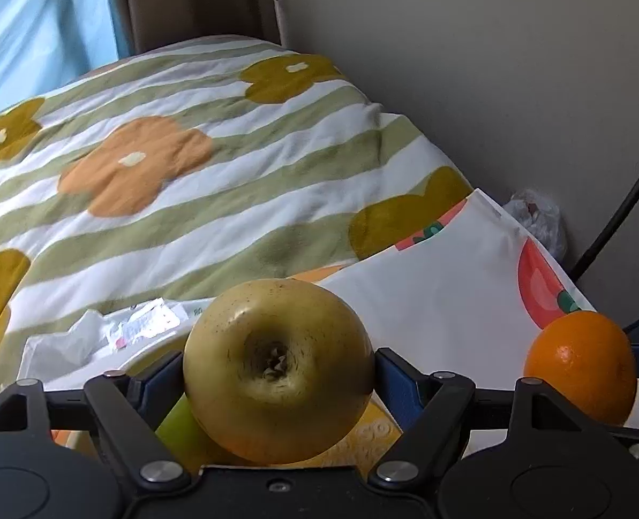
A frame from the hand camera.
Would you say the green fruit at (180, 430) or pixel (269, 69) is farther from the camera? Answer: pixel (269, 69)
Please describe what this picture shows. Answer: A black gripper holds a yellowish apple in the foreground, with an orange to the right and a bed with striped, floral bedding beside a plain wall in the background.
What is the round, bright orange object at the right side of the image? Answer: An orange.
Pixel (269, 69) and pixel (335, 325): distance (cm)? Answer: 85.8 centimetres
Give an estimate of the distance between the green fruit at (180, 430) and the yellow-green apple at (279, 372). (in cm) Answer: 6.1 centimetres
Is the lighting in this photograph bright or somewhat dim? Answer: The lighting is somewhat dim, with noticeable shadows in the foreground and along the wall.
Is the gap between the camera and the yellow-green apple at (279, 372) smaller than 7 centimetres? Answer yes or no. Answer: no
